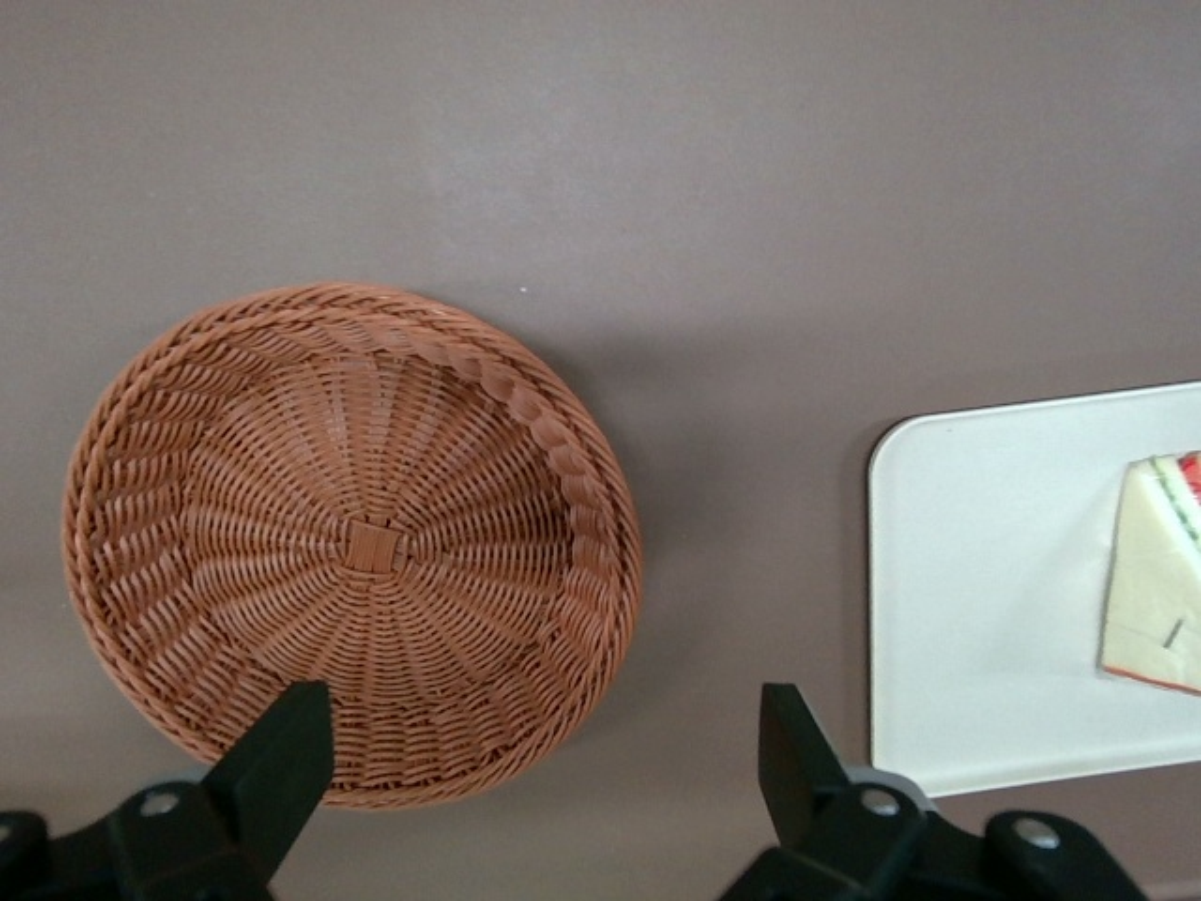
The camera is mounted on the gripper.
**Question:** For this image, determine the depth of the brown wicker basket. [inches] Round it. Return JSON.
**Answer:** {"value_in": 16}

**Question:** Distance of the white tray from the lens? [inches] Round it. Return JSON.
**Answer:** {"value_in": 18}

